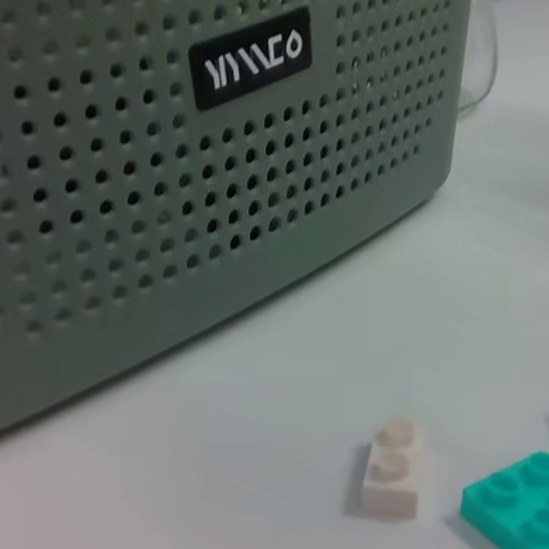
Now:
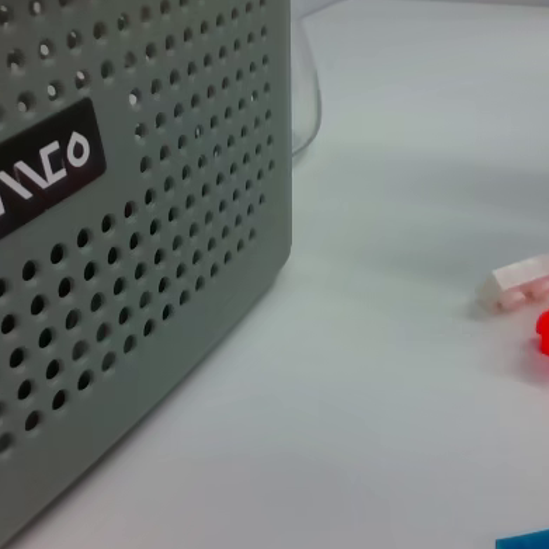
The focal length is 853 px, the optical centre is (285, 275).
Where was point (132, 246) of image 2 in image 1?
[321, 131]
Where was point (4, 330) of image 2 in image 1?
[227, 167]
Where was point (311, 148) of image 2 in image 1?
[483, 104]
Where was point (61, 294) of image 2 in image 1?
[267, 152]
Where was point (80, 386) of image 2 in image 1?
[270, 228]
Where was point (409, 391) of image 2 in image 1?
[531, 287]
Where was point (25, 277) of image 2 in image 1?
[246, 132]
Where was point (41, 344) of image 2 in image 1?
[248, 186]
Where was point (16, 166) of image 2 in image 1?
[251, 47]
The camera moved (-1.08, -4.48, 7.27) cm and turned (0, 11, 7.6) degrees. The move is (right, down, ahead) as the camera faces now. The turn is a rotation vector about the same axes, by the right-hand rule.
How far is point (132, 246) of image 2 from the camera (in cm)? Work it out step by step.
Match in image 1: (321, 131)
Lens distortion: small
With the camera's turn undone = (321, 131) rotated by (0, -11, -7.6) degrees = (137, 137)
Disparity in y = 137 - 246 = -109 px
Pixels from centre = 137 - 275 = -138 px
Depth = (focal length · move down - pixels from centre · move ahead) / disparity = (853 · (-4.48) - (-138) · 7.27) / (-109) = (-3821.44 - (-1003.26)) / (-109) = -2818.18 / (-109) = 25.9 cm
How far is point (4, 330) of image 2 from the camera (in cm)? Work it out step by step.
Match in image 1: (227, 167)
Lens distortion: small
With the camera's turn undone = (227, 167) rotated by (0, -11, -7.6) degrees = (44, 183)
Disparity in y = 183 - 330 = -147 px
Pixels from centre = 183 - 275 = -92 px
Depth = (focal length · move down - pixels from centre · move ahead) / disparity = (853 · (-4.48) - (-92) · 7.27) / (-147) = (-3821.44 - (-668.84)) / (-147) = -3152.6 / (-147) = 21.4 cm
